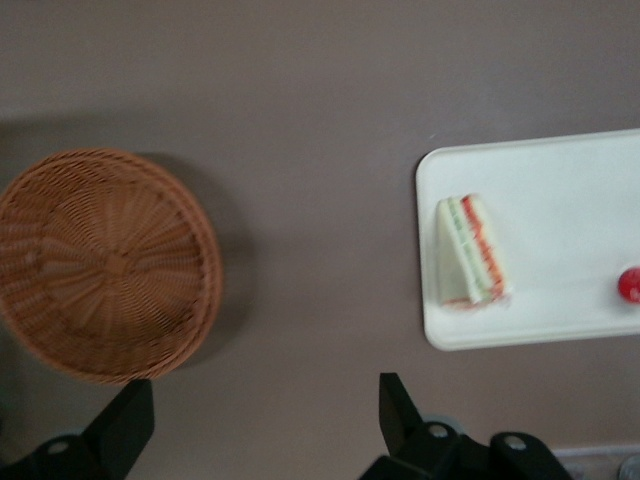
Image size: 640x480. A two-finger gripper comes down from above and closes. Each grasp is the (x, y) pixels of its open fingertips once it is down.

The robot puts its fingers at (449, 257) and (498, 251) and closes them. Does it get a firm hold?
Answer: Yes

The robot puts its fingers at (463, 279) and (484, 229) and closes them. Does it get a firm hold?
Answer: No

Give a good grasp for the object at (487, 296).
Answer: [[447, 260], [500, 249]]

